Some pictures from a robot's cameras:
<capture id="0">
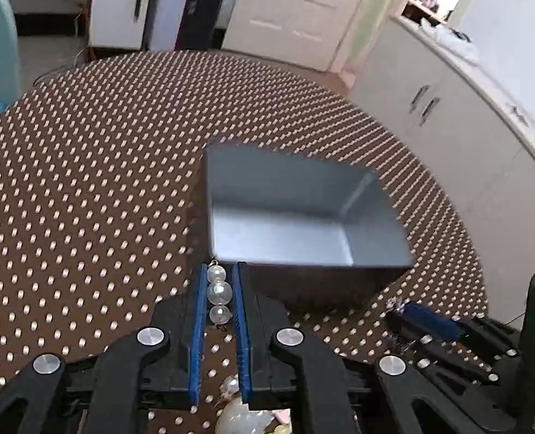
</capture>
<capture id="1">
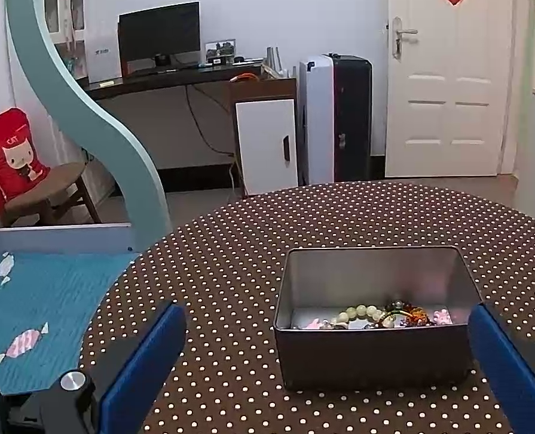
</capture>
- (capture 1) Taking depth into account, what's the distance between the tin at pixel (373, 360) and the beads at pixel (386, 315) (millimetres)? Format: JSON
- {"estimate_mm": 87}
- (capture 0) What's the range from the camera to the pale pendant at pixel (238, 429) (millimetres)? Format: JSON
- {"estimate_mm": 169}
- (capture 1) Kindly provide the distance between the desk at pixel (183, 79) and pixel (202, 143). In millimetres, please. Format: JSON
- {"estimate_mm": 675}
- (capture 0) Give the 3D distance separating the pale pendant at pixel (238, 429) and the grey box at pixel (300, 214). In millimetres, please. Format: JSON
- {"estimate_mm": 191}
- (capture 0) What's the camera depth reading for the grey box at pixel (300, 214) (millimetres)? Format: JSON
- {"estimate_mm": 304}
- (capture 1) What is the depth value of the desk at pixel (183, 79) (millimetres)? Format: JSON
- {"estimate_mm": 1695}
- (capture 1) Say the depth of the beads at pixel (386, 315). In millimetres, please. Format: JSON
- {"estimate_mm": 305}
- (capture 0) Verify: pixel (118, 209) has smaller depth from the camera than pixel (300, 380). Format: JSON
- {"estimate": false}
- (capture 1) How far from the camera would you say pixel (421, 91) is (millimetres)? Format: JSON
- {"estimate_mm": 1989}
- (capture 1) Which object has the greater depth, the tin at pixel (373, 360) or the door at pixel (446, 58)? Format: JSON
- {"estimate": "door"}
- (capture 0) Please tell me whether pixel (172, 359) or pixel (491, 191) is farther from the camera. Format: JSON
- {"estimate": "pixel (491, 191)"}
